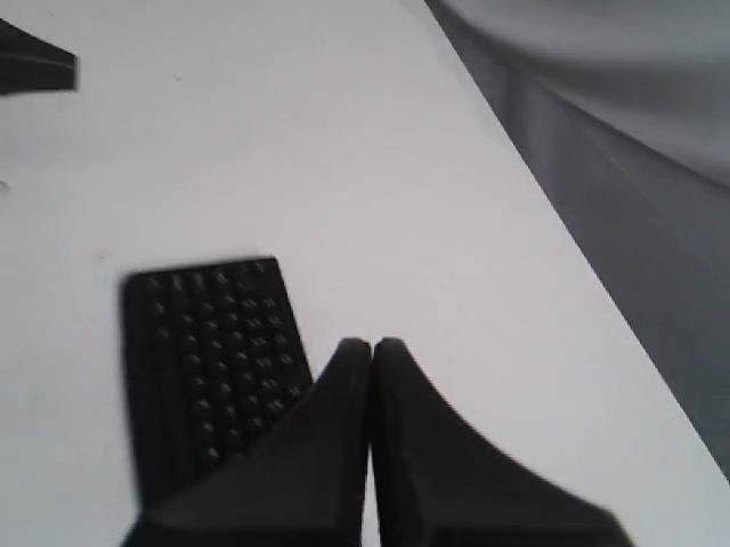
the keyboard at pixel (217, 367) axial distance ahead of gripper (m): 0.312
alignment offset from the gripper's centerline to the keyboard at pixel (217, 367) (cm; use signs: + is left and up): [12.2, -18.4]
